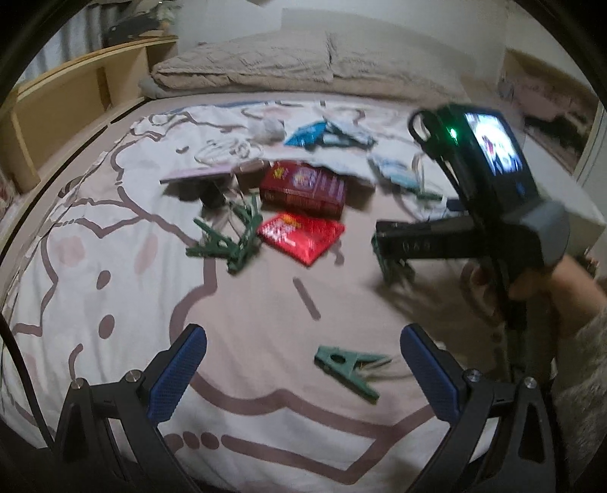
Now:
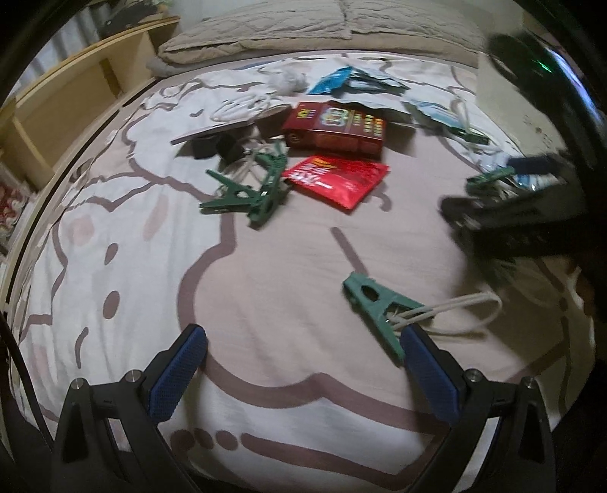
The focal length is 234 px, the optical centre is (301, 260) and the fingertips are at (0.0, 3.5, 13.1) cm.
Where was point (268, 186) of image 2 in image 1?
[244, 240]
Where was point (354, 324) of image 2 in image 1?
[309, 355]
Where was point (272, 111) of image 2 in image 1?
[252, 166]
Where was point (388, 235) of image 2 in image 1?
[338, 287]
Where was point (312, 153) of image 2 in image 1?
[282, 208]
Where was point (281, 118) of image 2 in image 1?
[259, 176]
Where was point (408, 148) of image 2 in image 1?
[366, 205]
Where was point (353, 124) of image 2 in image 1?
[319, 187]
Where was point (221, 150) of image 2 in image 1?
[206, 199]
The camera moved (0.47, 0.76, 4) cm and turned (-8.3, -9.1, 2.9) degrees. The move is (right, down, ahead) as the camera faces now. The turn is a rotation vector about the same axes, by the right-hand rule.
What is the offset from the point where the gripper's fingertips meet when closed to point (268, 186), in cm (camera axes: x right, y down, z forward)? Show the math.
Same point in image 1: (244, 240)
Lens distortion: too large to triangulate
Estimated depth ≈ 15.1 cm
Right of the camera ≈ -2.3 cm
Down from the camera ≈ -5.0 cm
From the fingertips = (right, down, depth) - fingertips = (-2.3, -5.0, 15.1) - (0.0, 3.5, 13.1) = (-2.3, -8.5, 2.0) cm
Would closing now pinch that exact spot? no
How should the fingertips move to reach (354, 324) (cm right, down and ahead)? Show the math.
Same point in image 1: (309, 355)
Lens distortion: small
With the camera's turn undone = (309, 355) rotated by (8.3, 9.1, -2.9) degrees = (349, 317)
Shift in y = 317 - 324 = -7 px, too small to triangulate
Estimated depth ≈ 11.5 cm
Right of the camera ≈ 2.7 cm
Down from the camera ≈ 3.3 cm
From the fingertips = (right, down, depth) - fingertips = (2.7, 3.3, 11.5) - (0.0, 3.5, 13.1) = (2.7, -0.2, -1.6) cm
Would closing now pinch that exact spot? maybe
